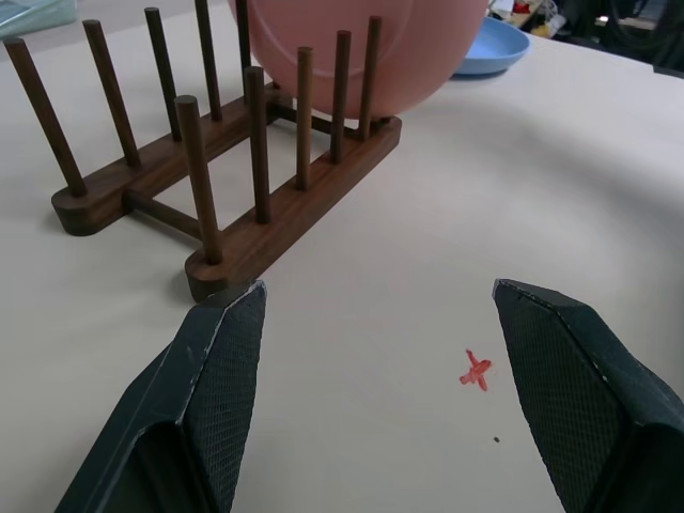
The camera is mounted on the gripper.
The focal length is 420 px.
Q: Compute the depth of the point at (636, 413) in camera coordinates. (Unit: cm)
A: That's 5.9 cm.
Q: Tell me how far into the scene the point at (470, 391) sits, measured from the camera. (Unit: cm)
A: It's about 18.3 cm away.
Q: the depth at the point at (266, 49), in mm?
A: 310 mm, roughly.
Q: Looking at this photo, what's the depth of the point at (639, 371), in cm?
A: 6.5 cm from the camera.
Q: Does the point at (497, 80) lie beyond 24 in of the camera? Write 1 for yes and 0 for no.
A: 0
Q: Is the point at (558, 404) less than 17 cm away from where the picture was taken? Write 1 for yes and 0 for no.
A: 1
